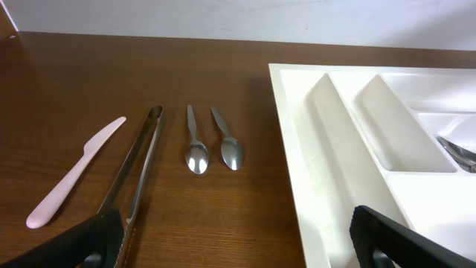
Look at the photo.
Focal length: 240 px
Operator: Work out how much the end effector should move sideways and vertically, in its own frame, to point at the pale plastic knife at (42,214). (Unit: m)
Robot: Move 0.195 metres left and 0.104 metres down.
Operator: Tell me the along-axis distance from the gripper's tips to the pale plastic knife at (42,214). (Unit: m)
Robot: I'd say 0.107 metres.
